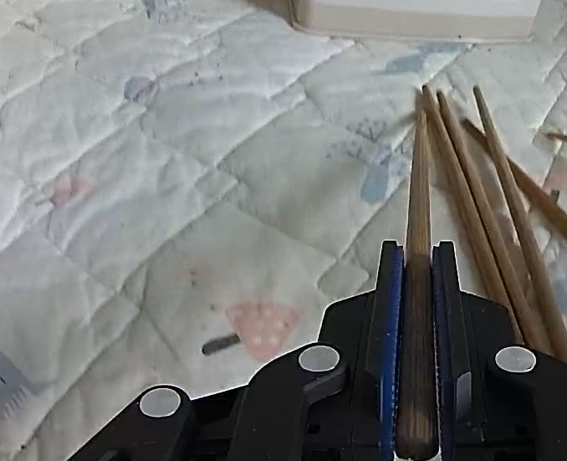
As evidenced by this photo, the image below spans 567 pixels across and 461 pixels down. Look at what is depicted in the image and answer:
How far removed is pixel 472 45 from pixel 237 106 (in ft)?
0.618

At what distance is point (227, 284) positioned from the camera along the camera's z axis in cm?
20.4

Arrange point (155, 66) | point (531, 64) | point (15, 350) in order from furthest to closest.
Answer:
point (531, 64), point (155, 66), point (15, 350)

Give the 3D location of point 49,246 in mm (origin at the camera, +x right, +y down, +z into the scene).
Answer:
(-103, 11, 210)

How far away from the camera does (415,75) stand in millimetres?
308

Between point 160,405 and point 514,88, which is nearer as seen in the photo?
point 160,405

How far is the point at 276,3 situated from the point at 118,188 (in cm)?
21.1

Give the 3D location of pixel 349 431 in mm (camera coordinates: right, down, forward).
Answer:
(8, 30, 71)

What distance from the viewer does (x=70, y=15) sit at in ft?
1.111

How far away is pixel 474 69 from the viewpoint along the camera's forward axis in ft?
1.035

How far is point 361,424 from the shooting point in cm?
7.2

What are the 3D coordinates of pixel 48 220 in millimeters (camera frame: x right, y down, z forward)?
(-108, 0, 219)

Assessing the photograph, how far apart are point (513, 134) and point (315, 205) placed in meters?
0.131

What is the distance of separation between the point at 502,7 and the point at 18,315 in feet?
1.182

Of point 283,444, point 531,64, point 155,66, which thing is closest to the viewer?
point 283,444

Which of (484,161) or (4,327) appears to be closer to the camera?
(4,327)

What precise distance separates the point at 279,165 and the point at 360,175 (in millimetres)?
39

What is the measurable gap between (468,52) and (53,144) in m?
0.280

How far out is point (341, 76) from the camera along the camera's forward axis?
30.3 cm

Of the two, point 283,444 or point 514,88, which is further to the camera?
point 514,88

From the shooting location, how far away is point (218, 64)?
30.5 cm

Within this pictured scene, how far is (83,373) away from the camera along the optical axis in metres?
0.175

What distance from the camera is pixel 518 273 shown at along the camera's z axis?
206mm
